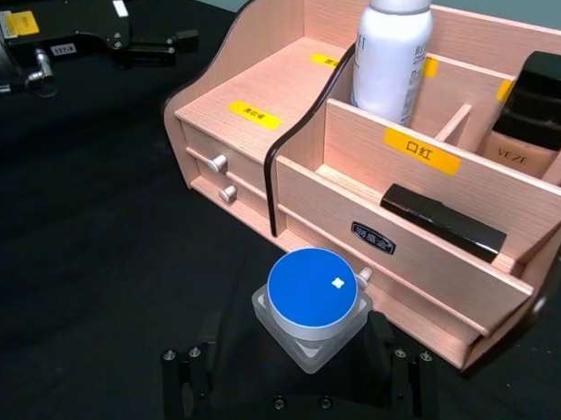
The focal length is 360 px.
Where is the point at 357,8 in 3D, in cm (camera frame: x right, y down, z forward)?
(6.8, -17.8, 31.3)

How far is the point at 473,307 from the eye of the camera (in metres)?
0.196

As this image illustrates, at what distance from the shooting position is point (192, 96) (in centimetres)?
29.7

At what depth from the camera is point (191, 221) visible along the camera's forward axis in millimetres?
320

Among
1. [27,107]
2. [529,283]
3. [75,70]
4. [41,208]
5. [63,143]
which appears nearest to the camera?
[529,283]

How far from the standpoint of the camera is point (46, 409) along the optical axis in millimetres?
224

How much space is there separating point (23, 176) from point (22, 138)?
76mm

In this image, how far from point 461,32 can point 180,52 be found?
0.233 metres

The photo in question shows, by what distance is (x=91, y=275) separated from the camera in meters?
0.288

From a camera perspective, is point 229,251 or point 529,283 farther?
point 229,251

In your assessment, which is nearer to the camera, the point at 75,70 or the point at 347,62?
the point at 347,62

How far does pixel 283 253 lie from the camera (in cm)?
29.3

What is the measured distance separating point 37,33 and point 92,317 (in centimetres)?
22.9

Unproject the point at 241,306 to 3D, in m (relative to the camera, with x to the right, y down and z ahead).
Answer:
(-0.029, 0.071, 0.265)

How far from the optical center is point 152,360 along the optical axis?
0.241m

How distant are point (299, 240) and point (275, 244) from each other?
0.066ft

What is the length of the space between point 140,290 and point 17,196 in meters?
0.189

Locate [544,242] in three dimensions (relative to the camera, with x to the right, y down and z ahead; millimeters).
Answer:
(152, 19, 205)

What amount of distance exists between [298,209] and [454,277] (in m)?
0.110

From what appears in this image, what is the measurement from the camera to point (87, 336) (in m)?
0.254

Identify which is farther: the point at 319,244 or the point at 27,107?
the point at 27,107

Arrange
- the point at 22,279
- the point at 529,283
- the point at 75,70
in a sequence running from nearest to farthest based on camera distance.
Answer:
the point at 529,283
the point at 22,279
the point at 75,70

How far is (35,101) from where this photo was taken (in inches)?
18.72
